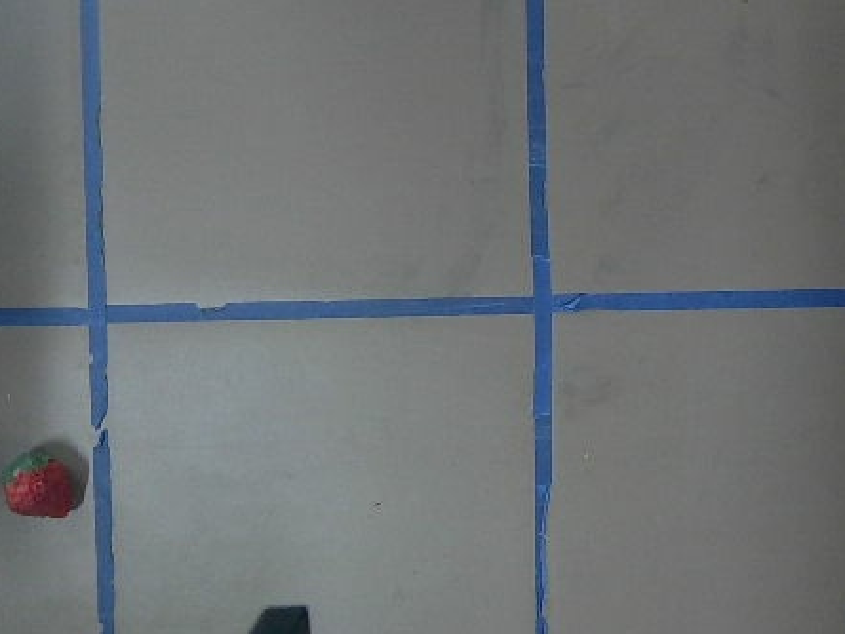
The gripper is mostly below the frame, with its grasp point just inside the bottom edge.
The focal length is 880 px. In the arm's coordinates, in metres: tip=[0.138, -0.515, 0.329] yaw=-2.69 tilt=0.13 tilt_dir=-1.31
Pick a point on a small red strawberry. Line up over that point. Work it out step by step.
Small red strawberry: at (37, 482)
Where the gripper would land: (521, 425)
Gap right in the picture ≈ -0.256 m
Gap up in the picture ≈ -0.021 m
Picture right, in the arm's axes = (cos(yaw), sin(yaw)) = (cos(-2.69), sin(-2.69)) = (-0.900, -0.436)
Picture up, in the arm's axes = (-sin(yaw), cos(yaw)) = (0.436, -0.900)
Move = gap right * picture right + gap up * picture up = -0.256 * (-0.900, -0.436) + (-0.021) * (0.436, -0.900) = (0.221, 0.131) m
Target = tip + move = (0.138, -0.515) + (0.221, 0.131) = (0.359, -0.384) m
Distance to move = sqrt(0.221^2 + 0.131^2) = 0.257 m
Lined up to begin with (within 0.02 m)? 0.257 >= 0.02, so no
